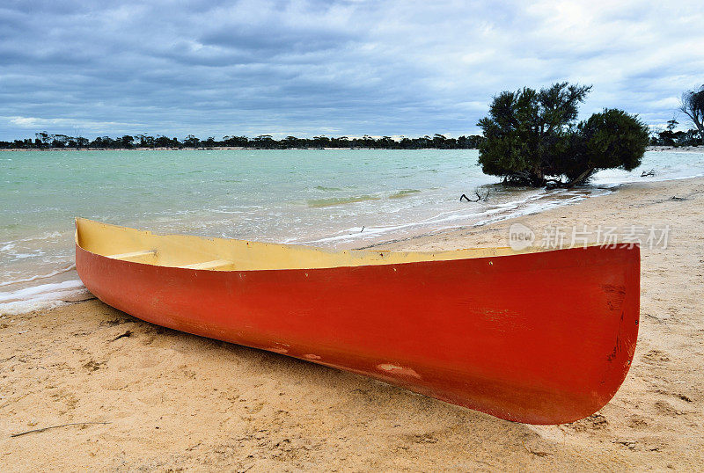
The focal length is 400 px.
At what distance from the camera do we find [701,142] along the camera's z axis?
52094mm

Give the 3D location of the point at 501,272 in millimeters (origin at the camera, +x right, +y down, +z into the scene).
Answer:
(722, 177, 1947)

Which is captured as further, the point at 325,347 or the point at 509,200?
the point at 509,200

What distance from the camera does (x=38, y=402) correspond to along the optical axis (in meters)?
2.77

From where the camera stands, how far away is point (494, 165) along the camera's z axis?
16750 mm

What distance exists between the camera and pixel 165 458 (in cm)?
216

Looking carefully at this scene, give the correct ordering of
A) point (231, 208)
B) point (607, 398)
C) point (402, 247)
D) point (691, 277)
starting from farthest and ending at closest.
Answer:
point (231, 208) > point (402, 247) > point (691, 277) > point (607, 398)

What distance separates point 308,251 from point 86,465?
2.41 meters

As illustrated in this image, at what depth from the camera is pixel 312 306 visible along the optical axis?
8.43 feet

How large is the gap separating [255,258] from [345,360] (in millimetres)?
2211

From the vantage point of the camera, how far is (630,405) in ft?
7.63

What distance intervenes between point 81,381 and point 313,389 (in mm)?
1807

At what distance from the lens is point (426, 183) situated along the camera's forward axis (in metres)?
21.7

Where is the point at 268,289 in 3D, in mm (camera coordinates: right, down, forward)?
(-573, 367, 2773)

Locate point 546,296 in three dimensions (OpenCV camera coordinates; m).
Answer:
(0.92, 0.28, 1.90)

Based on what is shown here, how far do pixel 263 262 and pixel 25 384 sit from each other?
2185mm

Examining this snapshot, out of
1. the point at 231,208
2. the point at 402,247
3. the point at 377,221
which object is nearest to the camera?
the point at 402,247

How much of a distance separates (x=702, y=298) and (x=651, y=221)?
15.2 ft

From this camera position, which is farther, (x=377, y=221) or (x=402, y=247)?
(x=377, y=221)

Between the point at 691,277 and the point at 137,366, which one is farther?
the point at 691,277

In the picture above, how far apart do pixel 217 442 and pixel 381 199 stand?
13.4m

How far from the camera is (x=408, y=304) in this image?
2.22 meters

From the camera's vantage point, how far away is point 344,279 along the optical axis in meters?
2.38
